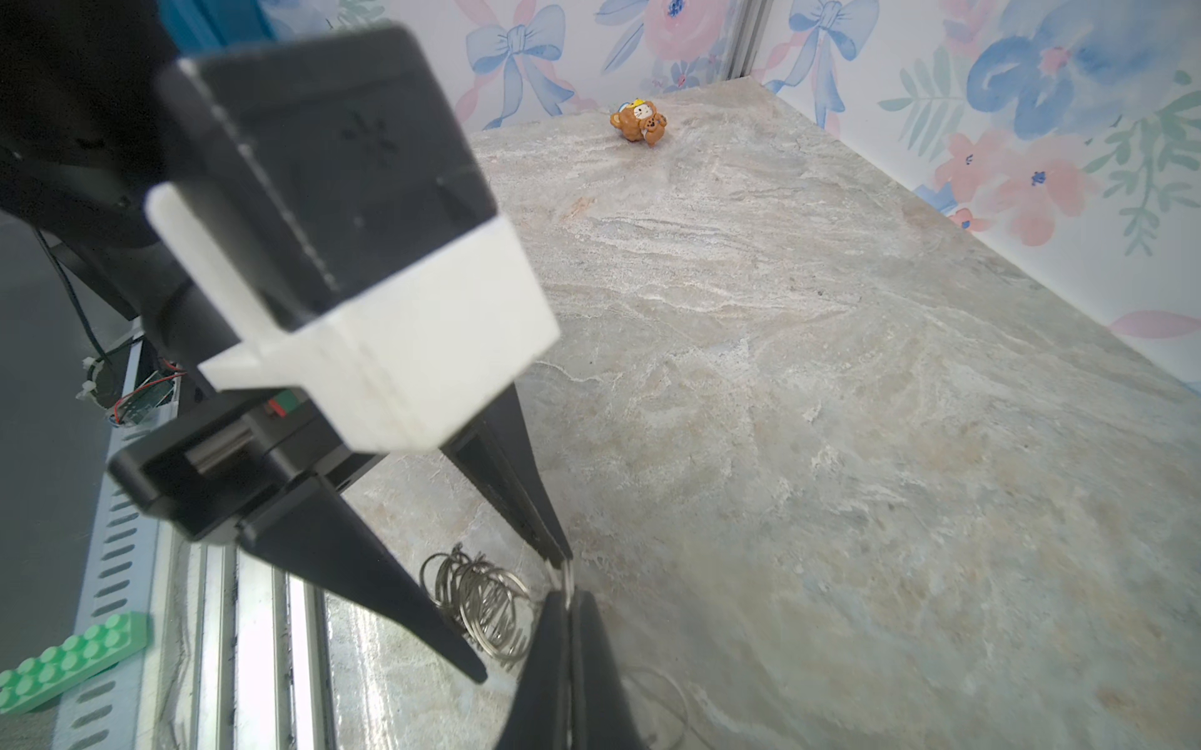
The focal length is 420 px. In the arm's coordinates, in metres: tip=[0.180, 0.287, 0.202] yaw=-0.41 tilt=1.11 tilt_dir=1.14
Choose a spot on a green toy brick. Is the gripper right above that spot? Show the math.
Green toy brick: at (89, 652)
Going straight down, the gripper lands at: (564, 678)
Gap right in the image ≈ -0.265 m
Gap up in the image ≈ 0.008 m
Image right, in the arm's axes = (cos(yaw), sin(yaw)) = (cos(-0.41), sin(-0.41)) = (0.917, -0.399)
Image up, in the arm's axes = (-sin(yaw), cos(yaw)) = (0.399, 0.917)
Move = gap right × image right + gap up × image up = -0.265 × (0.917, -0.399) + 0.008 × (0.399, 0.917) = (-0.240, 0.113) m
Target = tip + move = (0.180, 0.287) + (-0.240, 0.113) = (-0.060, 0.400) m
Length of the move = √((-0.240)² + 0.113²) = 0.265 m
Lined up (within 0.02 m)? 0.265 ≥ 0.02, so no
